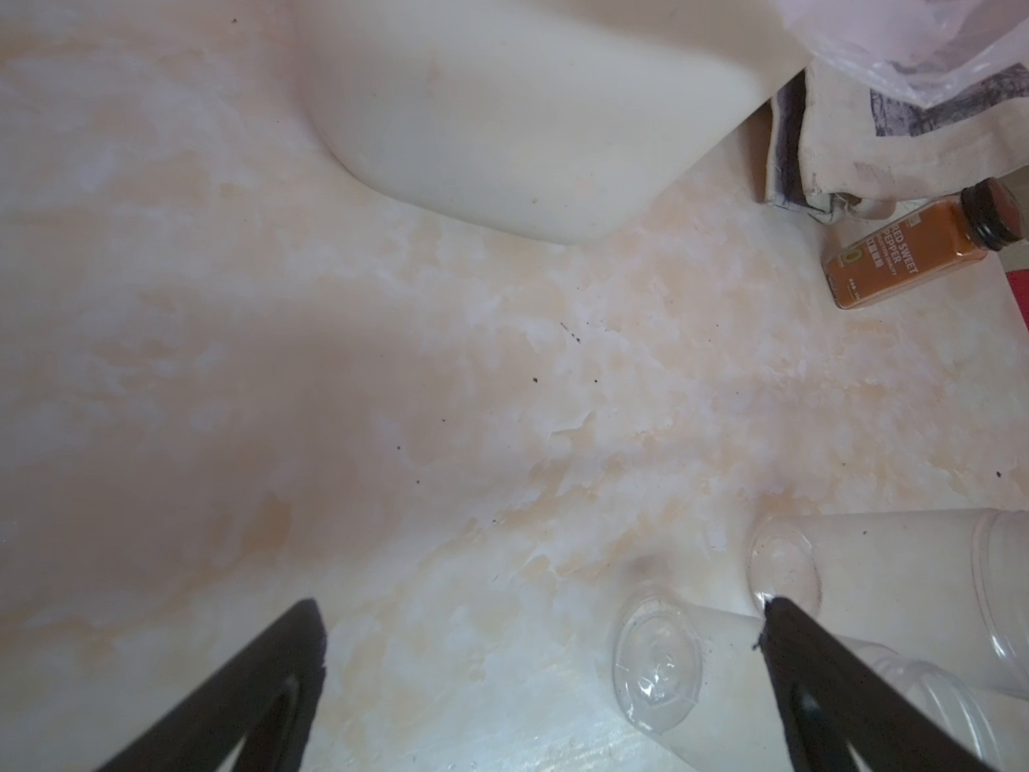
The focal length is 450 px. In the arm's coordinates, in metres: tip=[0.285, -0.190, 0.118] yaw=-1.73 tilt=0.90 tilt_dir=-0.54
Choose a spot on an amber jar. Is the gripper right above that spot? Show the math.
Amber jar: at (961, 227)
Spot straight below the gripper: (436, 575)
Error right in the image ≈ 0.298 m
Error up in the image ≈ 0.188 m
Image right, in the arm's axes = (cos(yaw), sin(yaw)) = (cos(-1.73), sin(-1.73)) = (-0.159, -0.987)
Image up, in the arm's axes = (-sin(yaw), cos(yaw)) = (0.987, -0.159)
Move = error right × image right + error up × image up = 0.298 × (-0.159, -0.987) + 0.188 × (0.987, -0.159) = (0.138, -0.324) m
Target = tip + move = (0.285, -0.190) + (0.138, -0.324) = (0.423, -0.514) m
Distance to move = √(0.138² + (-0.324)²) = 0.352 m
Lined up (within 0.02 m)? 0.352 ≥ 0.02, so no
